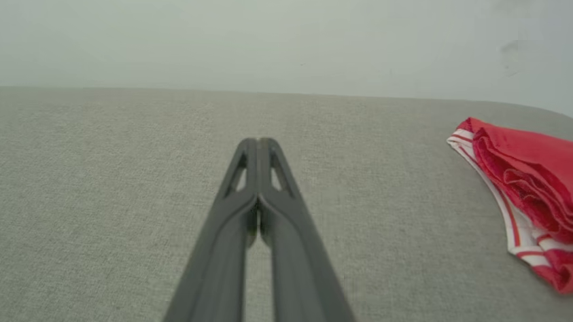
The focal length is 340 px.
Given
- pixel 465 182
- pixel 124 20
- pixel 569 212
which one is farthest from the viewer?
pixel 124 20

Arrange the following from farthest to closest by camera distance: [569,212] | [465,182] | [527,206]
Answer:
[465,182] > [527,206] > [569,212]

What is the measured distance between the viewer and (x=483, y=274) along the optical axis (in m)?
0.238

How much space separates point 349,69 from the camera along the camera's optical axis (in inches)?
25.39

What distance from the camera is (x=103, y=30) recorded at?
63.3cm

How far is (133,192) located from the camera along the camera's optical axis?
28.4 centimetres

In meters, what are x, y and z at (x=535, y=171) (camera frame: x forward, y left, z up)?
(0.258, -0.182, -0.007)

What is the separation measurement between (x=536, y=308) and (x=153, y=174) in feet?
0.983

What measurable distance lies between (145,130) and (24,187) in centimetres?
13.3

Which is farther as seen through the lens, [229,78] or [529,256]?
[229,78]

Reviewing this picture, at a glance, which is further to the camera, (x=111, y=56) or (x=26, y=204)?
(x=111, y=56)

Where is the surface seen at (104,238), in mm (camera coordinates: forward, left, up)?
(246, 139, -59)

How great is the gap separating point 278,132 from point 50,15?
61.4 cm

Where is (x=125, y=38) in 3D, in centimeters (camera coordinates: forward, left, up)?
(63.9, 33.3, 25.3)

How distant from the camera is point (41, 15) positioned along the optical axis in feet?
2.058

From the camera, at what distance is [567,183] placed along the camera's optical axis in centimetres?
23.7

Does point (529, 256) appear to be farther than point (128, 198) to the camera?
No

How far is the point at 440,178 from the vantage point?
1.028 ft

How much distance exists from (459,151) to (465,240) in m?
0.121

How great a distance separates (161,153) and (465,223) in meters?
0.278

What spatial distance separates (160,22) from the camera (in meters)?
0.616

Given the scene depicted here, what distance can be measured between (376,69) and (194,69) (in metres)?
0.363

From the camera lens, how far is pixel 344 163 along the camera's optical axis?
32.5cm
